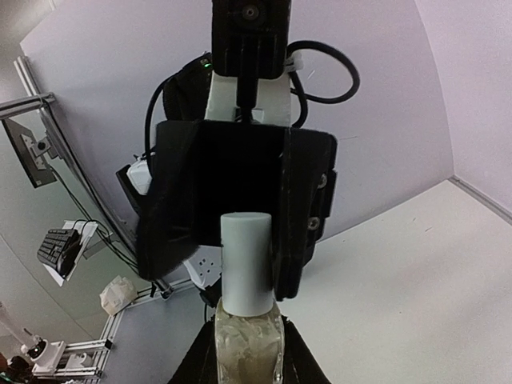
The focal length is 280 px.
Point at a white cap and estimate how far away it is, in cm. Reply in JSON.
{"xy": [246, 232], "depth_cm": 7.9}
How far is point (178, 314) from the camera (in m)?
0.769
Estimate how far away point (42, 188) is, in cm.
110.2
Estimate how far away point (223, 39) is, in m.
0.117
